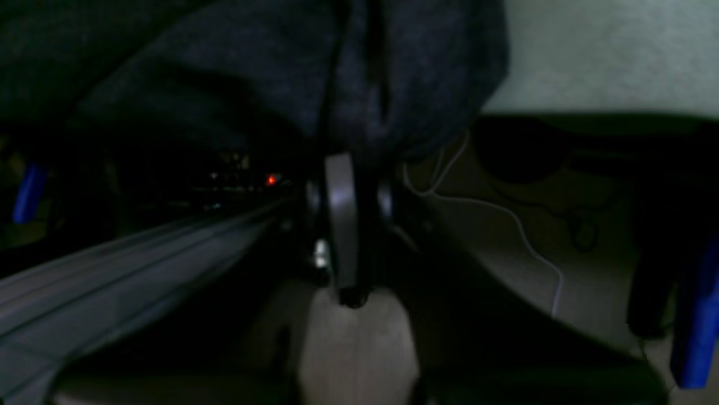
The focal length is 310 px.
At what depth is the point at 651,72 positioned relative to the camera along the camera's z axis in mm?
85

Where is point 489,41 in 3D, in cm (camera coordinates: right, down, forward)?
(3.7, -4.6, 8.8)

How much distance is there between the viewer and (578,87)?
0.090 m

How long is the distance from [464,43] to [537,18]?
2.2 centimetres

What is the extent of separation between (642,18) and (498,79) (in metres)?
0.040

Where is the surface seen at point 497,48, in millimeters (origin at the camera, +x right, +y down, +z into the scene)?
(40, -45, 89)

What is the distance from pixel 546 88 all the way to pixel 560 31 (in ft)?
0.050

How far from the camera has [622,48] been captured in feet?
0.278

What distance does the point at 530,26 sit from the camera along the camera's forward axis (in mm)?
89

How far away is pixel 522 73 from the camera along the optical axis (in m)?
0.091

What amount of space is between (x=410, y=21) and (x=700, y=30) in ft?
0.254

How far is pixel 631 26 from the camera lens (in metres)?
0.083

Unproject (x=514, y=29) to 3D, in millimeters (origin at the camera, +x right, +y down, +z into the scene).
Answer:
(45, -51, 90)

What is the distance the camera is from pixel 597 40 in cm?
8.6

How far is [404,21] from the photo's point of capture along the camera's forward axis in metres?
0.088

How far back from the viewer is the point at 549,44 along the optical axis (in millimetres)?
89

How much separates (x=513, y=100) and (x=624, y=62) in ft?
0.101
